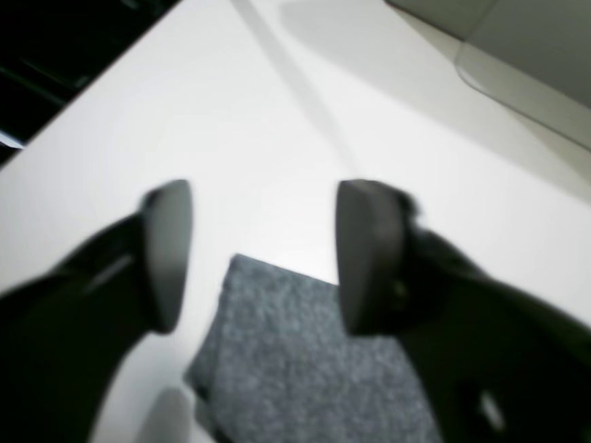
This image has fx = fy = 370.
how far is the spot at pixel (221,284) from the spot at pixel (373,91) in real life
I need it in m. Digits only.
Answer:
0.241
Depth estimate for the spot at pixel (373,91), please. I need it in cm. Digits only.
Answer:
36.7
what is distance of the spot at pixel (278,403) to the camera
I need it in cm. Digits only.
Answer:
22.9
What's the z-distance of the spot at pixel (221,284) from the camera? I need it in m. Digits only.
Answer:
0.254
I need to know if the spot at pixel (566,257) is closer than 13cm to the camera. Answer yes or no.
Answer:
no
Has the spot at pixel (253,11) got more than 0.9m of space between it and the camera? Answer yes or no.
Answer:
no
